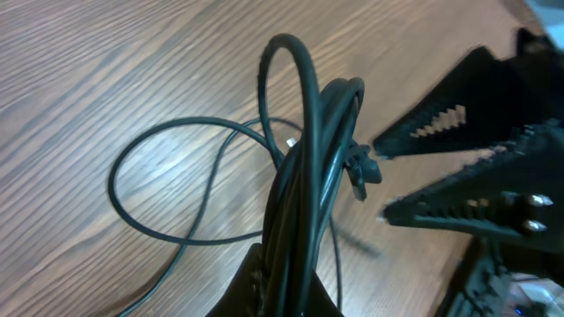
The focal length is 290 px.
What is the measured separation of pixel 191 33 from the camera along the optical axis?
32.1 cm

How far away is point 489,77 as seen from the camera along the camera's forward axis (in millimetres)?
148

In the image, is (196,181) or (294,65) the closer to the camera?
(196,181)

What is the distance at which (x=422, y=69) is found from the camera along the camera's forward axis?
461mm

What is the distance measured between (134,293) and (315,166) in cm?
25.7

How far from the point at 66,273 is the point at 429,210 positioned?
280mm

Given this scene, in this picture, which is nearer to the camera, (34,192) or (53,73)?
(34,192)

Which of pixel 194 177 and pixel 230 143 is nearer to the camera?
pixel 194 177

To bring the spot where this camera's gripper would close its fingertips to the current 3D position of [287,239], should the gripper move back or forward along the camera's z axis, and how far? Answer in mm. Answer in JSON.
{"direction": "back", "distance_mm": 22}

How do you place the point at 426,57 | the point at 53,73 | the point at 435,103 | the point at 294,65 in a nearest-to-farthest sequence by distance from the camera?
the point at 435,103 → the point at 53,73 → the point at 294,65 → the point at 426,57

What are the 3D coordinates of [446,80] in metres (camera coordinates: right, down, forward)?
(0.091, -0.044, 0.159)

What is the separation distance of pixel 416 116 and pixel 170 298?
257mm

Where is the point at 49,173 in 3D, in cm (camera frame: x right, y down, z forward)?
(-20.3, 1.3, 24.6)

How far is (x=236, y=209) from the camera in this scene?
0.303 metres

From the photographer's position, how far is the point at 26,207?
0.236 m

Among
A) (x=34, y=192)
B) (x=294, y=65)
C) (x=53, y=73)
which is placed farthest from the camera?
(x=294, y=65)

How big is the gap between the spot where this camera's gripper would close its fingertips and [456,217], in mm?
98

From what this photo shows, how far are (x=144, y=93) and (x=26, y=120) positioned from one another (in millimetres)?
98

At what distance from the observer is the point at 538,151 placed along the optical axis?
4.28 inches

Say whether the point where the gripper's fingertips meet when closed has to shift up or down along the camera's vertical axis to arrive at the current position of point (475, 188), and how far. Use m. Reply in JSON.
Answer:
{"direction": "up", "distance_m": 0.021}

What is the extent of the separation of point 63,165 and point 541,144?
1.071 feet

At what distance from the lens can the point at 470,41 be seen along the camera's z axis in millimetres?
528

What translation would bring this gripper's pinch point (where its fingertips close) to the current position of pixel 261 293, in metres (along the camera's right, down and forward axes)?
(-0.005, 0.000, -0.023)

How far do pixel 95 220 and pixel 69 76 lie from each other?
138 mm

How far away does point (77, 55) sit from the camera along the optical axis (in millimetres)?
273

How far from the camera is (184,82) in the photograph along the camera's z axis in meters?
0.307

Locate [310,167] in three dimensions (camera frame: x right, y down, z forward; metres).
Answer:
(0.007, 0.002, 0.074)
